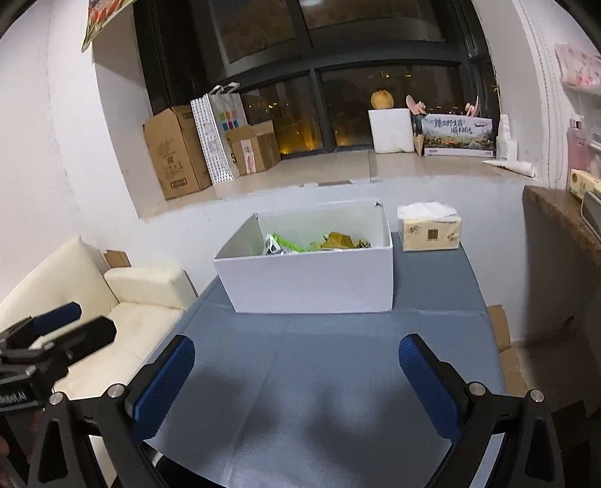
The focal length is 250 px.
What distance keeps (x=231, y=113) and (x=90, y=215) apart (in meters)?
0.92

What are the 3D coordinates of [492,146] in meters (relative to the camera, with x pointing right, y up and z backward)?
(0.726, 0.390, -0.680)

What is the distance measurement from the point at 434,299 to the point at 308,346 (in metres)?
0.22

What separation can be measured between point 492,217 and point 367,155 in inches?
20.38

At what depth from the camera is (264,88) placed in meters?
1.04

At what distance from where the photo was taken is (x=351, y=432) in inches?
8.46

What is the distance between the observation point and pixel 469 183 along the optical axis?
0.53m

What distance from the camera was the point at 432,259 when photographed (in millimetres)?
463

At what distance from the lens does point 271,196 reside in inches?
27.52

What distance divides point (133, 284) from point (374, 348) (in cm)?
111.3

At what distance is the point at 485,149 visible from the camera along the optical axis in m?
0.70

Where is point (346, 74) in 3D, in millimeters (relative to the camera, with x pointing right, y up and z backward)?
(212, 777, -921)

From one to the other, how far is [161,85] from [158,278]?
1.03m

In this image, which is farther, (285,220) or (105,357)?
(105,357)

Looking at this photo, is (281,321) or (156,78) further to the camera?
(156,78)

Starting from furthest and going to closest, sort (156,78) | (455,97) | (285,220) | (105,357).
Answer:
1. (156,78)
2. (455,97)
3. (105,357)
4. (285,220)

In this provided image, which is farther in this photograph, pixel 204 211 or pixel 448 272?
pixel 204 211

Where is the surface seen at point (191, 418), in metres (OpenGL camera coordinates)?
(-0.149, -0.236, -0.252)

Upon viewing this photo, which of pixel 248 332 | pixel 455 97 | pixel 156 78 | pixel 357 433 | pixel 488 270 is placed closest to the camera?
pixel 357 433

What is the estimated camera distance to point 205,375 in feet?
1.05

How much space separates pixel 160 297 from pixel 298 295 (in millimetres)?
825

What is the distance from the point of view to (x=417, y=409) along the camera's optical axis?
0.22 meters

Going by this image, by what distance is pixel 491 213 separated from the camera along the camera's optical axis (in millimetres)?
540
